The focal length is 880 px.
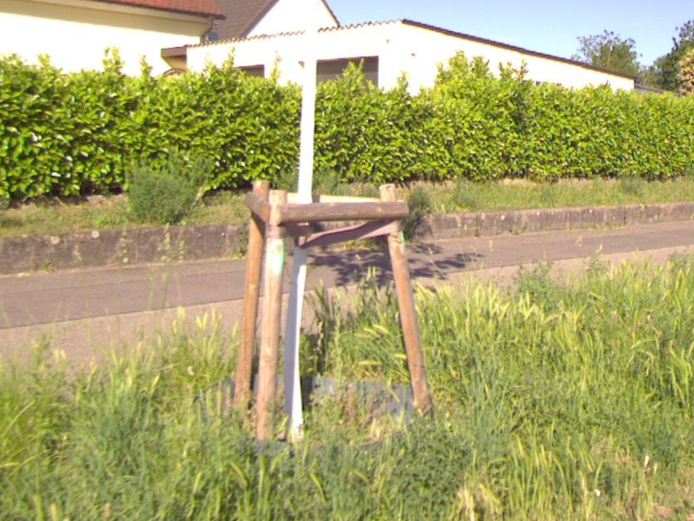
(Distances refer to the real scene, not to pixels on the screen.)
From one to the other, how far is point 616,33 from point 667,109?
4736 cm

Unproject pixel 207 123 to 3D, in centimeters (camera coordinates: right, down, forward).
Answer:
(-166, -159, 1061)

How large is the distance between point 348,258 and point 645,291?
142 inches

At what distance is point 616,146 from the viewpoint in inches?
660

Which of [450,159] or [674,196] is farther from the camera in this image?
[674,196]

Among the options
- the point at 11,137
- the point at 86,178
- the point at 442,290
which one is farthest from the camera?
the point at 86,178

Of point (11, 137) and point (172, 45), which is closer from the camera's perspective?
point (11, 137)

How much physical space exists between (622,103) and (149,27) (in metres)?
11.0

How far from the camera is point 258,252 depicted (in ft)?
14.1

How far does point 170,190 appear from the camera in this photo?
9.27 metres

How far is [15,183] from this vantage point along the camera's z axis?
9.34 m

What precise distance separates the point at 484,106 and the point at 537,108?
1447mm

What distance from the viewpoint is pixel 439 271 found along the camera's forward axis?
8.73 m

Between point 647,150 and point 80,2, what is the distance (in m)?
12.5

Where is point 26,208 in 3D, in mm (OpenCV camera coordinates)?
(-3058, -497, 8727)

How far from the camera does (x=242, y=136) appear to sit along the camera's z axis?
35.9ft

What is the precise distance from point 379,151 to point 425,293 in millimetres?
5298

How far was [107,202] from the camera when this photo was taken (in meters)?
9.62

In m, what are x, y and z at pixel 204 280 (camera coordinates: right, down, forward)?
(-1.22, 0.15, 7.83)

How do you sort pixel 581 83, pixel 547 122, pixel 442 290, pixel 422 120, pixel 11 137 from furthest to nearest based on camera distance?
pixel 581 83
pixel 547 122
pixel 422 120
pixel 11 137
pixel 442 290

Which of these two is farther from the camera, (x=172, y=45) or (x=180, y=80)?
(x=172, y=45)

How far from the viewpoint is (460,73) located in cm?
1499

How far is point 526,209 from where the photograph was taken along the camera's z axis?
12565 millimetres
